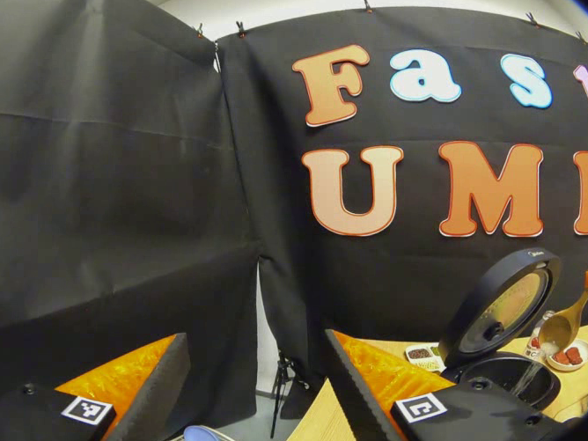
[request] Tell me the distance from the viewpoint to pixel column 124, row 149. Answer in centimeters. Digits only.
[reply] 50.2
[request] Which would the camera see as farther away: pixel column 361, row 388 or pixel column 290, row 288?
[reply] pixel column 290, row 288
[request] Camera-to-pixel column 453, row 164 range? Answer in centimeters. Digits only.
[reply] 74.3
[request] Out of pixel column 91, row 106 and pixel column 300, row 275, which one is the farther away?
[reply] pixel column 300, row 275
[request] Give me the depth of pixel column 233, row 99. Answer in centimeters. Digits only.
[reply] 98.3
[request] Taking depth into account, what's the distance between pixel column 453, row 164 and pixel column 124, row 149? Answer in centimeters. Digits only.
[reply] 88.2
